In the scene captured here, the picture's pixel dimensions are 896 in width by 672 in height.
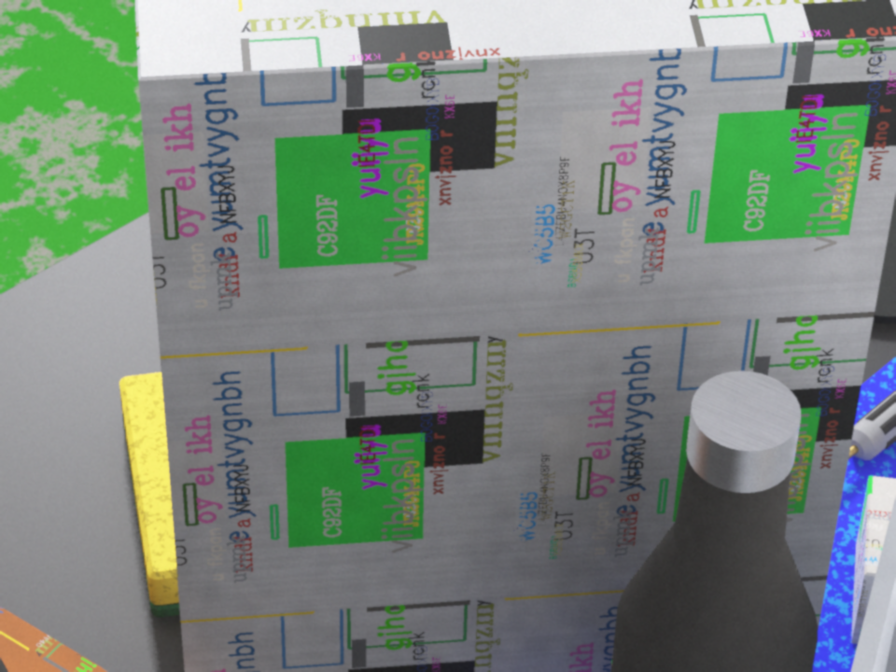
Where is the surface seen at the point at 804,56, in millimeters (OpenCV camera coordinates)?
(97, -76, 772)

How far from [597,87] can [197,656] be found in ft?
0.868

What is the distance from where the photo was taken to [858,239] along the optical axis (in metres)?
0.824

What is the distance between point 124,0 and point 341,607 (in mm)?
1620

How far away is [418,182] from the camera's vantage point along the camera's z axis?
79.0 cm

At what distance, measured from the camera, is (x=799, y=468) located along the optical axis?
2.933 ft

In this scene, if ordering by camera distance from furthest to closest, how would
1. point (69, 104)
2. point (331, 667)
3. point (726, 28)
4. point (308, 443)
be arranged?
point (69, 104) → point (331, 667) → point (308, 443) → point (726, 28)

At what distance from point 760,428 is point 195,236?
166 millimetres

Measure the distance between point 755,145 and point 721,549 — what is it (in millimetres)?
114

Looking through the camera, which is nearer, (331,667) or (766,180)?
(766,180)

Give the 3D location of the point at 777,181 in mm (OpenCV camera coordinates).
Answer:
(94, -44, 804)

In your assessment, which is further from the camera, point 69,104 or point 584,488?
point 69,104

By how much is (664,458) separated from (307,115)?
18.5 cm

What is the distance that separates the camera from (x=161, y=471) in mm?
1037

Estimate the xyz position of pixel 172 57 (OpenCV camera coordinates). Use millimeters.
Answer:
(-74, -75, 760)

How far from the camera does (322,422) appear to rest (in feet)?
2.809

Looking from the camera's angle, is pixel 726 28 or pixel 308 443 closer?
pixel 726 28

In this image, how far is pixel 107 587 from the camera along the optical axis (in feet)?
3.378

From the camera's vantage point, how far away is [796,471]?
0.895 meters

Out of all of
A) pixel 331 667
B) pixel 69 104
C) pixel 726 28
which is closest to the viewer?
pixel 726 28

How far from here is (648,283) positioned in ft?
2.717

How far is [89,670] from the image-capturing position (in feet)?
3.131

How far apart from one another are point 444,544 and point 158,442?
181mm
